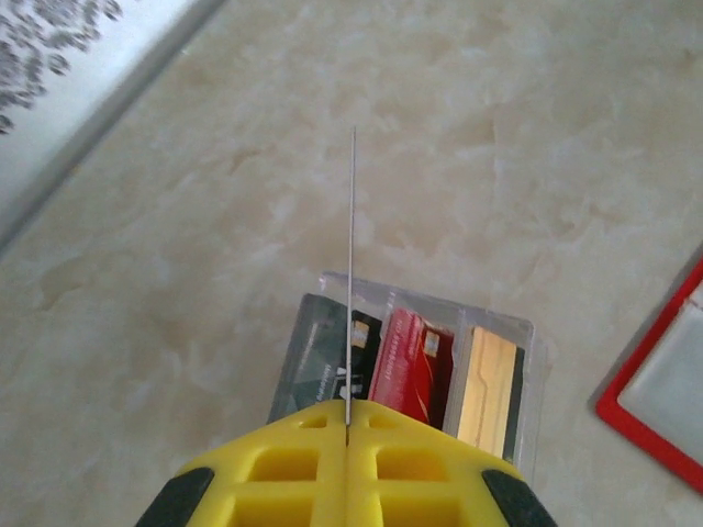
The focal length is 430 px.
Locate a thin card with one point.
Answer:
(349, 288)

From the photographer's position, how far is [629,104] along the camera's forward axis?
27.9 cm

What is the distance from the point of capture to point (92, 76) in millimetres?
338

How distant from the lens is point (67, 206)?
12.71 inches

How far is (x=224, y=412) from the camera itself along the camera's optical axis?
0.827 ft

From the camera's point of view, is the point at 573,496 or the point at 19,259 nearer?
the point at 573,496

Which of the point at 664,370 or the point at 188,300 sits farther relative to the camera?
the point at 188,300

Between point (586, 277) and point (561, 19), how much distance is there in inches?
7.82

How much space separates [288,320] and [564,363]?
158mm

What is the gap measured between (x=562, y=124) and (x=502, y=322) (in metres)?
0.161

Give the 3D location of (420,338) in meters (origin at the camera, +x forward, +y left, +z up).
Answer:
(0.204, -0.036, -0.034)

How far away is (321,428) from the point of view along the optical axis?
0.077 m

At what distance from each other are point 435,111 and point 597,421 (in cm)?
21.5

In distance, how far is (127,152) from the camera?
0.332 meters

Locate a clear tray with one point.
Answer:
(527, 356)

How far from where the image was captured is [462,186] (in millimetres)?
278

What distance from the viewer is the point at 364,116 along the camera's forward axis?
309 mm

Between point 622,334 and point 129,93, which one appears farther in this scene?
point 129,93

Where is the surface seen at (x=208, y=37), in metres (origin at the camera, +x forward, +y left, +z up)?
(0.362, 0.115, 0.194)
